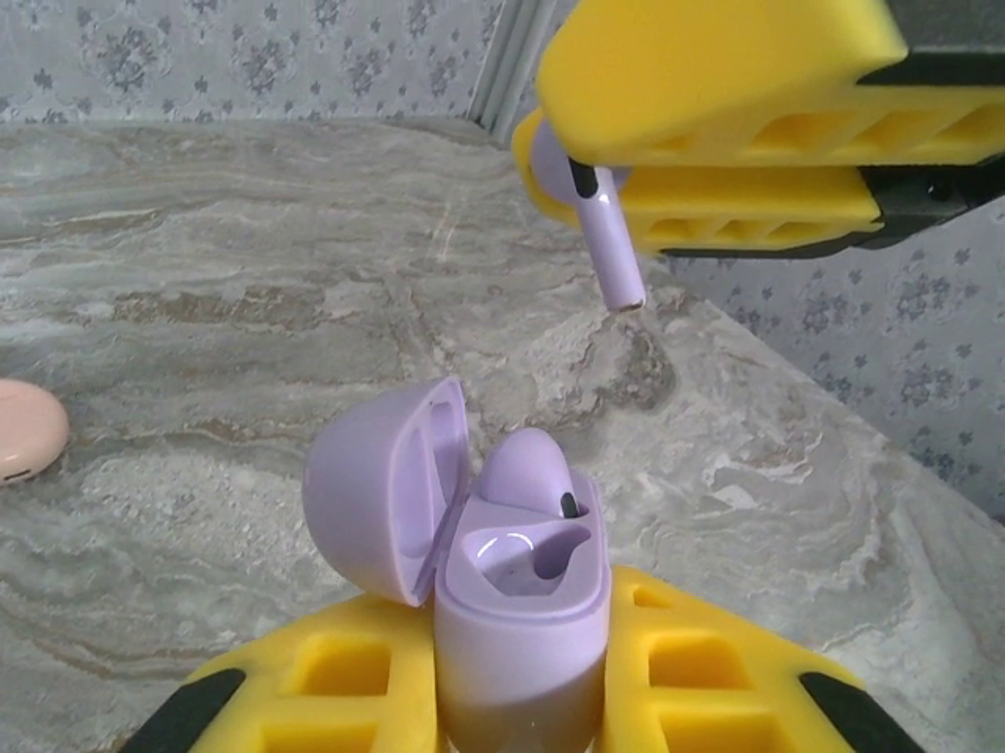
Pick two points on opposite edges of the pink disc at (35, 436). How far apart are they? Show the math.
True size ≈ 3.8 cm
Edge pixels: (35, 385), (35, 474)
Size in pixels = 474 - 385 = 89 px
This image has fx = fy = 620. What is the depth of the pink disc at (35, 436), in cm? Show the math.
Depth = focal length · true size / size in pixels = 620 · 3.8 / 89 = 26.5 cm
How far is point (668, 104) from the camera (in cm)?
6.9
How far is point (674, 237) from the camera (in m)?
0.11
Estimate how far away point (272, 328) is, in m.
0.37
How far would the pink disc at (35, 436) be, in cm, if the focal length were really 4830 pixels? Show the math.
Depth = focal length · true size / size in pixels = 4830 · 3.8 / 89 = 206.2 cm
